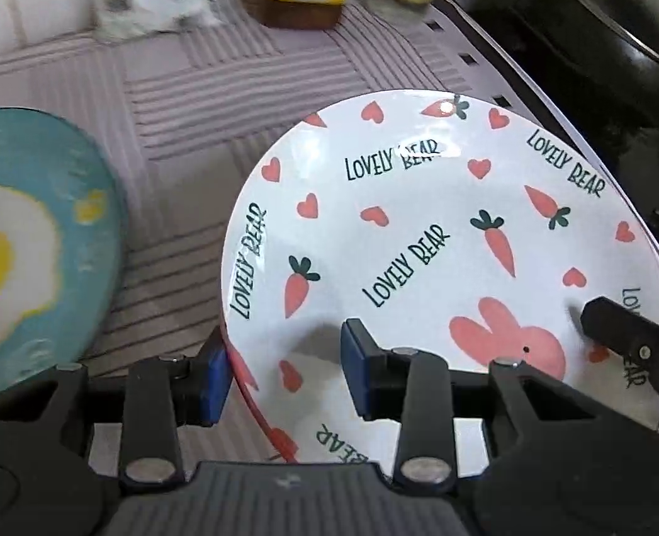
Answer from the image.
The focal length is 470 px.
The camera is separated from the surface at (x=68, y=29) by thirty-three centimetres.
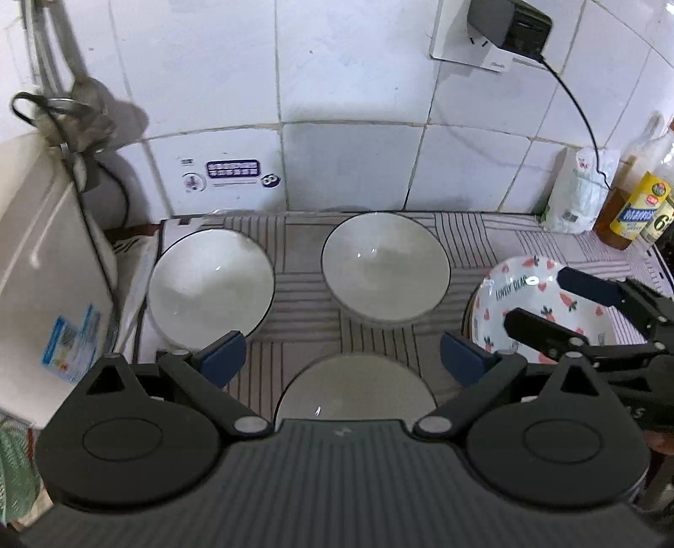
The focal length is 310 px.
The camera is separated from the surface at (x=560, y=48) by twenty-one centimetres.
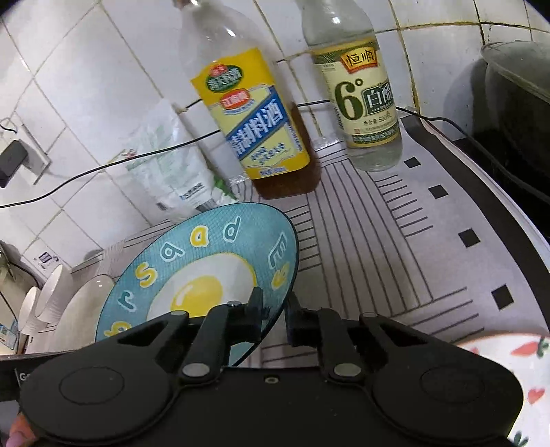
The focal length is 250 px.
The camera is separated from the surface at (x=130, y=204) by thirty-seven centimetres.
